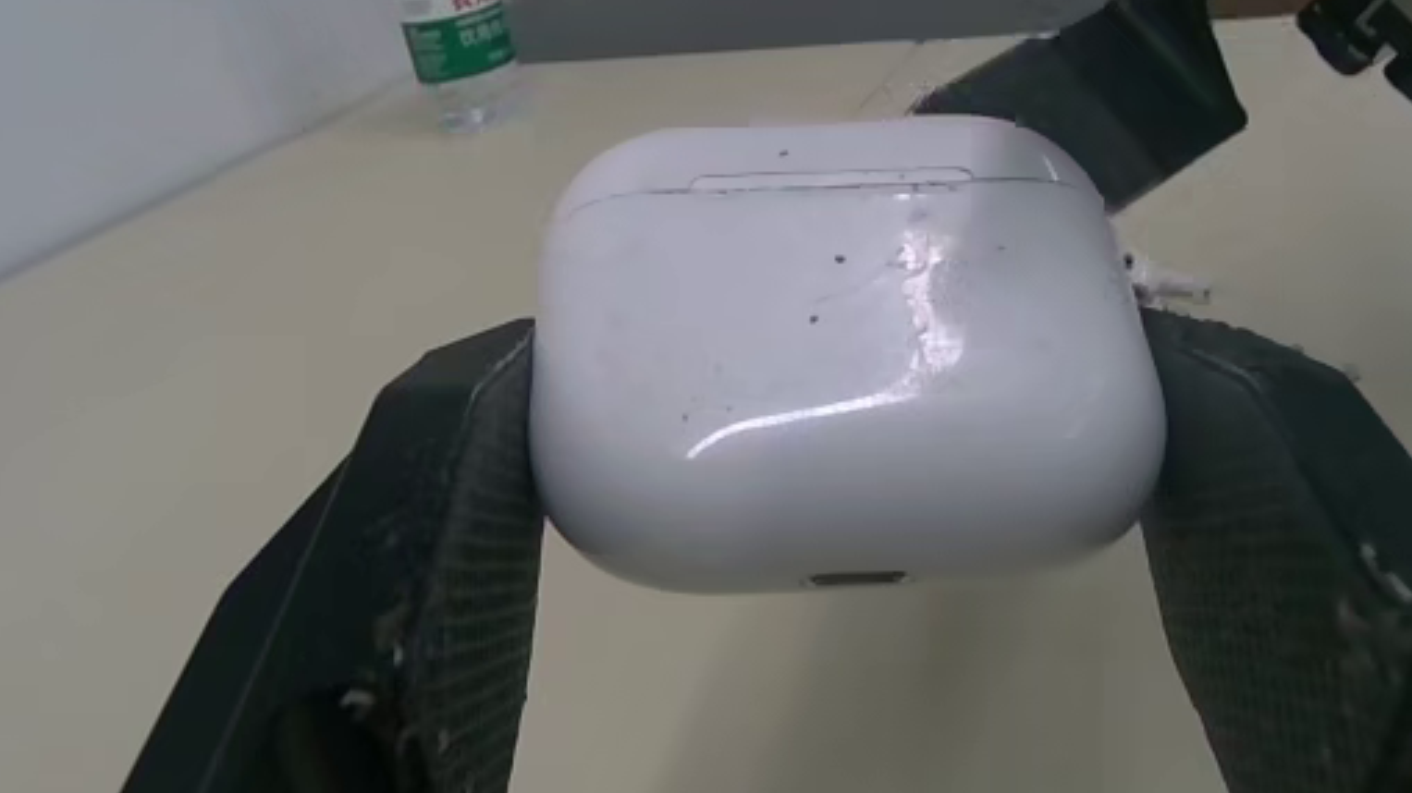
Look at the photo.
The earbud case measures 0.049 m across.
